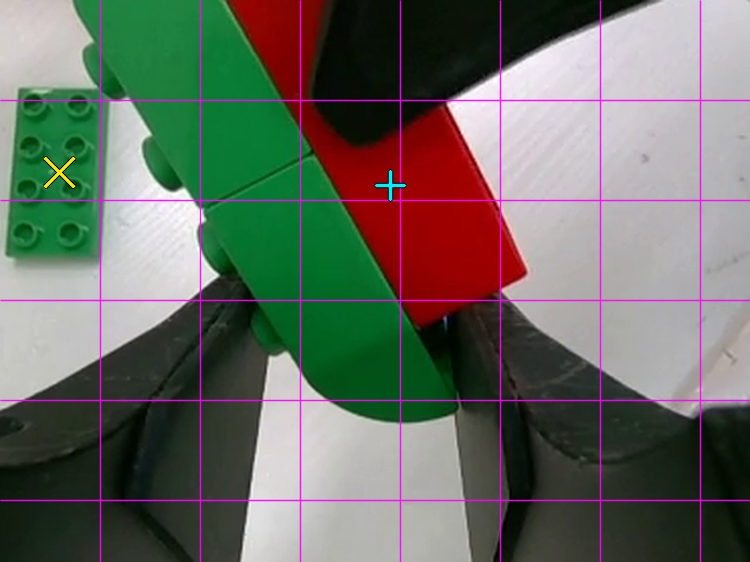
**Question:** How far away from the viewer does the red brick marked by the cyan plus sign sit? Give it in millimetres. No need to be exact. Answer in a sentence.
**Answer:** I'd say 116mm.

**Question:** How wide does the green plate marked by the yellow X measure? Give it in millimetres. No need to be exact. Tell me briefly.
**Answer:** Somewhere near 34mm.

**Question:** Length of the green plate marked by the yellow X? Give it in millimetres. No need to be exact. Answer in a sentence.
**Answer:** It comes to about 65mm.

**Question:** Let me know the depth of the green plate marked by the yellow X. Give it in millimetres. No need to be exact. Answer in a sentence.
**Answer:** Its depth is about 288mm.

